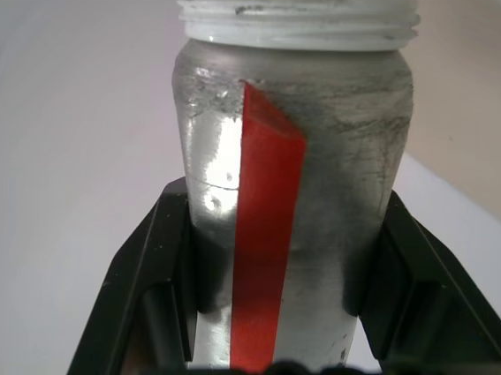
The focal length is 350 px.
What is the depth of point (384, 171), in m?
0.061
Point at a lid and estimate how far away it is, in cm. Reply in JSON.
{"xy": [294, 19], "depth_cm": 5.3}
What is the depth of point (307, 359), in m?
0.078
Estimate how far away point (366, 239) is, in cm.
6.6
